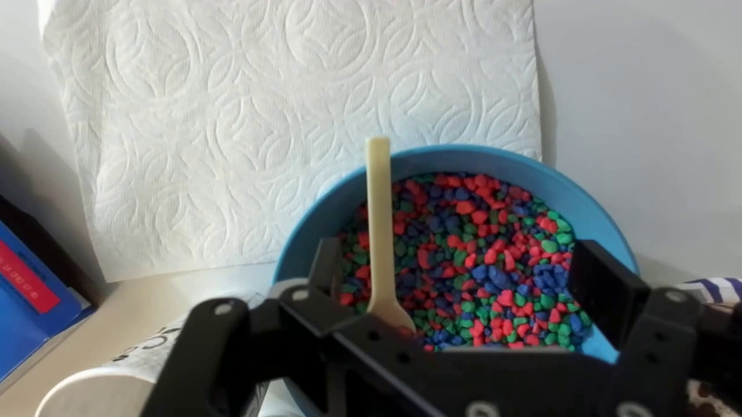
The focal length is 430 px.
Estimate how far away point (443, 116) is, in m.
0.243
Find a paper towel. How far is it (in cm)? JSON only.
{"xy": [261, 116], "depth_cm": 25.1}
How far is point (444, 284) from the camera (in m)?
0.234
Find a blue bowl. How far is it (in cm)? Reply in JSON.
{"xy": [556, 185], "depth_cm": 18.9}
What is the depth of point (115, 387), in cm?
18.4
